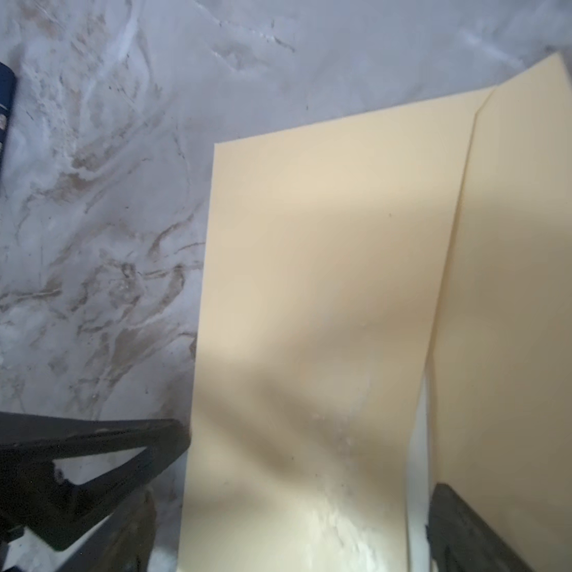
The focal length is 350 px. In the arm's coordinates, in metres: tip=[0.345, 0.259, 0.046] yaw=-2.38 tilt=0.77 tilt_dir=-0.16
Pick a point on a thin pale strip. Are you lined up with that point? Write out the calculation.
Thin pale strip: at (416, 503)
Going straight down, the gripper lands at: (332, 470)
Gap right in the picture ≈ 0.028 m
Gap up in the picture ≈ -0.006 m
Picture right, in the arm's axes = (cos(yaw), sin(yaw)) = (cos(-2.38), sin(-2.38)) = (-0.724, -0.690)
Picture up, in the arm's axes = (-sin(yaw), cos(yaw)) = (0.690, -0.724)
Move = gap right · picture right + gap up · picture up = 0.028 · (-0.724, -0.690) + (-0.006) · (0.690, -0.724) = (-0.024, -0.015) m
New position = tip + move = (0.345, 0.259) + (-0.024, -0.015) = (0.321, 0.244) m
Length of the move = √((-0.024)² + (-0.015)²) = 0.028 m
Lined up (within 0.02 m)? 0.028 ≥ 0.02, so no
